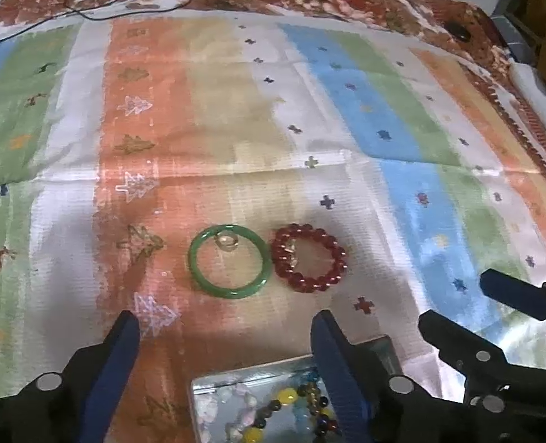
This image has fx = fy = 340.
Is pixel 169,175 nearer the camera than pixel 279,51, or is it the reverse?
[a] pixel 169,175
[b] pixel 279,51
a
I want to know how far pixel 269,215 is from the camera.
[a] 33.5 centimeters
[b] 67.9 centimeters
a
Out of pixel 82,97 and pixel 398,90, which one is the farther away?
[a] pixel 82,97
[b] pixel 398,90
b
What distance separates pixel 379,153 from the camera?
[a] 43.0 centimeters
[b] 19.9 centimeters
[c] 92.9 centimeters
a
